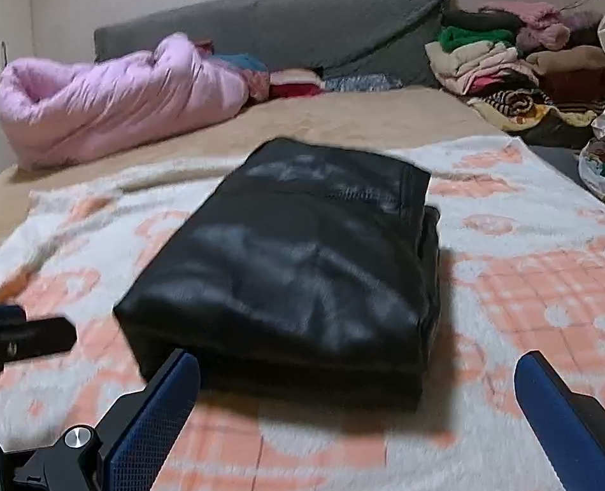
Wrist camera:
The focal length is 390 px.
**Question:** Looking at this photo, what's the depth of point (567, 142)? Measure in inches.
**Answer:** About 52.9 inches.

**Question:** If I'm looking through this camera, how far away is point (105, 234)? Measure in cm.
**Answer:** About 51.9 centimetres.

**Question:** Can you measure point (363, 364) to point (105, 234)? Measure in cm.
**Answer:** About 45.8 centimetres.

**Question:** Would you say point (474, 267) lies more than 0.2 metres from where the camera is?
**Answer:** Yes.

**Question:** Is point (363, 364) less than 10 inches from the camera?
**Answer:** Yes.

